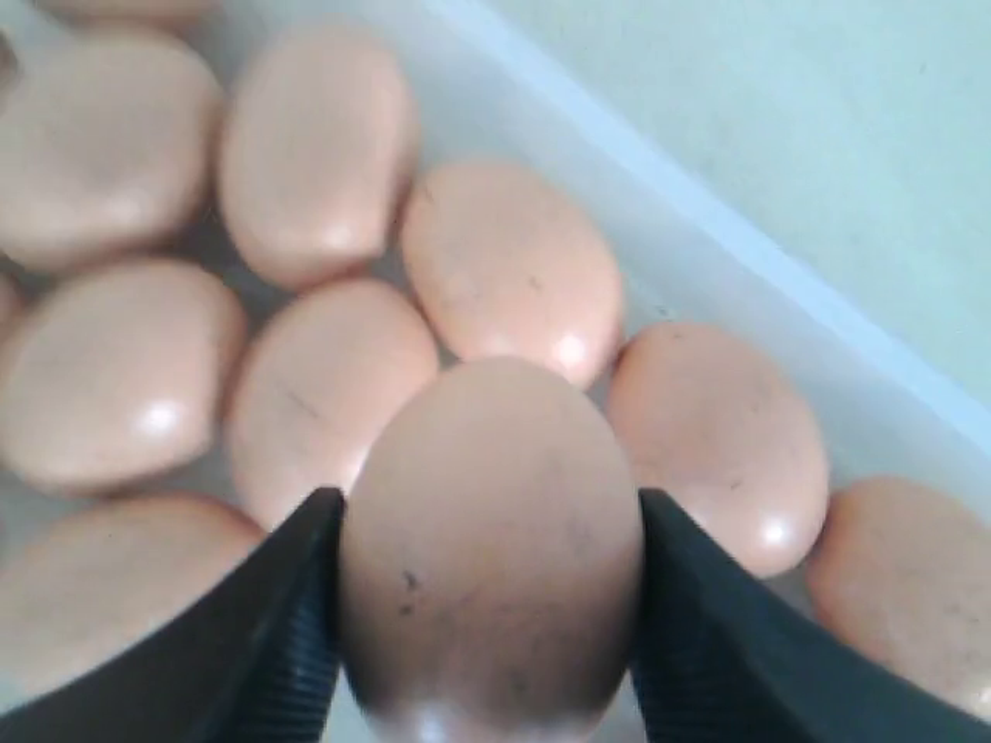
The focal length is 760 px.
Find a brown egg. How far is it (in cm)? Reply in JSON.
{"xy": [493, 533], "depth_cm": 8.8}
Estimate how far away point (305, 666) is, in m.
0.093
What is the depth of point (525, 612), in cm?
8.6
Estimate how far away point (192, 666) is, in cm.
7.1
